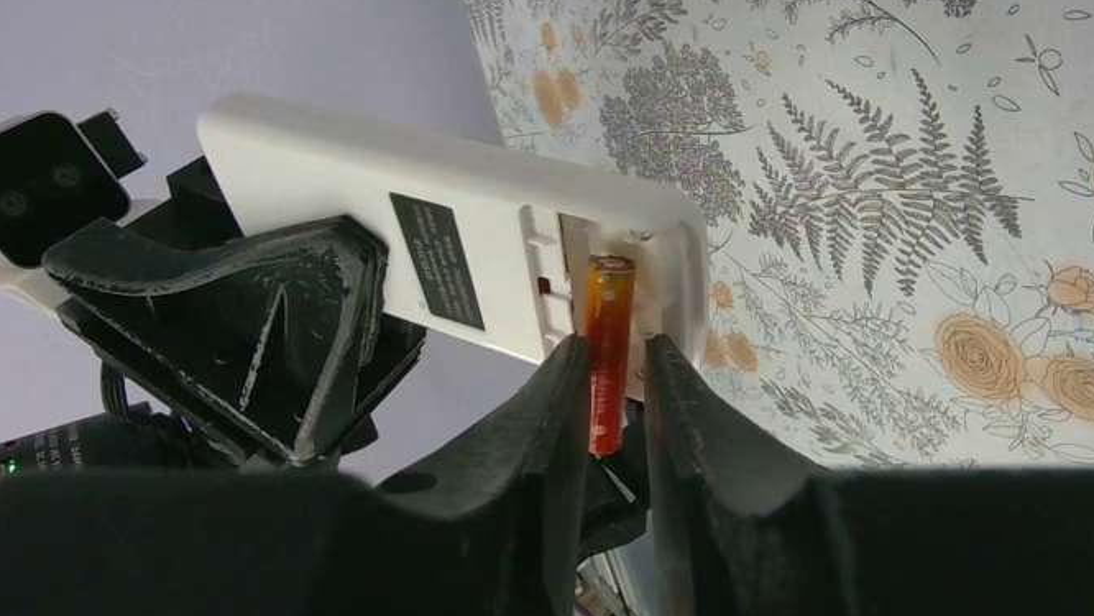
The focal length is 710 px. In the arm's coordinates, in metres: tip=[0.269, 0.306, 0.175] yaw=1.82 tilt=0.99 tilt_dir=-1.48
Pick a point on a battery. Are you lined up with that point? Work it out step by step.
Battery: at (611, 270)
Where the gripper would land if lowered vertically: (1079, 113)
Offset right in the image: about -0.004 m
Offset up in the image: about 0.020 m, after correcting for the viewing angle (in raw pixels, the point is below the landing spot)
Image right, in the arm's axes = (cos(yaw), sin(yaw)) = (cos(1.82), sin(1.82)) = (-0.247, 0.969)
Image up, in the arm's axes = (-sin(yaw), cos(yaw)) = (-0.969, -0.247)
Move = offset right * image right + offset up * image up = -0.004 * (-0.247, 0.969) + 0.020 * (-0.969, -0.247) = (-0.018, -0.009) m
Target = tip + move = (0.269, 0.306) + (-0.018, -0.009) = (0.251, 0.297) m
Distance to move = sqrt((-0.018)^2 + (-0.009)^2) = 0.02012 m
Lined up (within 0.02 m)? 0.02012 >= 0.02, so no
